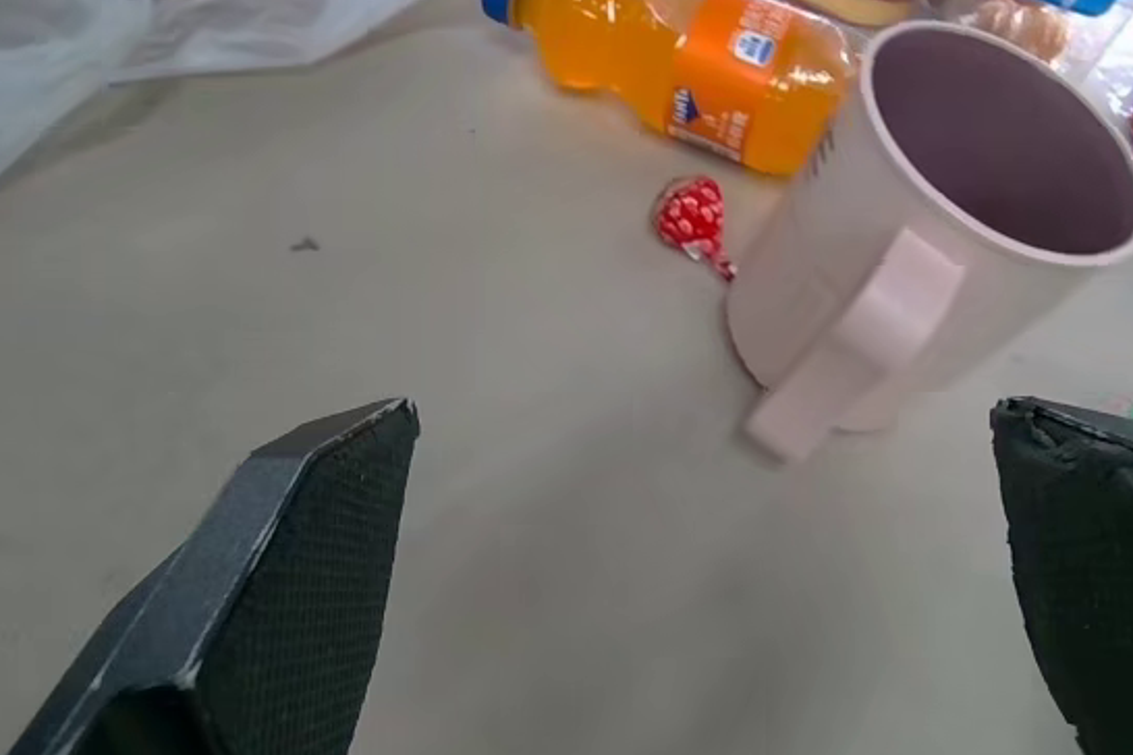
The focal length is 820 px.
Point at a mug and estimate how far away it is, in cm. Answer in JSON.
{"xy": [947, 214], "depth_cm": 18.0}
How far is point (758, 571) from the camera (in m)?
0.214
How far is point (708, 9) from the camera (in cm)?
29.3
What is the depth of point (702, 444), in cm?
23.7
